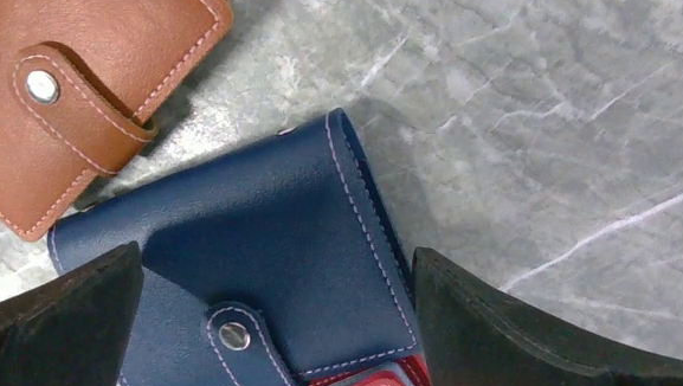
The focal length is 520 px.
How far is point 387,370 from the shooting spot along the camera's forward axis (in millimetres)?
151

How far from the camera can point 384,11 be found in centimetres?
13.6

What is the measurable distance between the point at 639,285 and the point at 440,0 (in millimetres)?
97

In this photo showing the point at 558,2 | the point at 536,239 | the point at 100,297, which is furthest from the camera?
the point at 536,239

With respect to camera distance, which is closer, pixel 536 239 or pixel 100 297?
pixel 100 297

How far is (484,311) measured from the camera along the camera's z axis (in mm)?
94

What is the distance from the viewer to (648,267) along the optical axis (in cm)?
14.9

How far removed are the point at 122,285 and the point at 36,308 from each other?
37mm

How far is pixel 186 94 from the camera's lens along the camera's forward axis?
152 millimetres

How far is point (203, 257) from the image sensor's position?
0.486ft

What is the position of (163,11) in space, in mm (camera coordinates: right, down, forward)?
(-46, -47, 127)

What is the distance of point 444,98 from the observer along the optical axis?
5.58 inches

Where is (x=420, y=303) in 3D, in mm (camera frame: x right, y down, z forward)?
(20, 28, 135)

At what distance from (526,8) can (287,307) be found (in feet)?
0.332

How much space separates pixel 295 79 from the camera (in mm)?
146

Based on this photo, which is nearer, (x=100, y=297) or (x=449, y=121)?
(x=100, y=297)

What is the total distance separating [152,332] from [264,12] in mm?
104

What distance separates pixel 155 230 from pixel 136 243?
12 mm

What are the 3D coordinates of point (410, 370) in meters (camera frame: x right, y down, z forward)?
(0.020, 0.052, 0.155)

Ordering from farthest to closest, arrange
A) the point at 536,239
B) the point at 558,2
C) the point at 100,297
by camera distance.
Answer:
the point at 536,239 → the point at 558,2 → the point at 100,297

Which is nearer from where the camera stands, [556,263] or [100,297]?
[100,297]

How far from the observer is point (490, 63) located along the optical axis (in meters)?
0.137

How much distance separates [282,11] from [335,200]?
54 mm
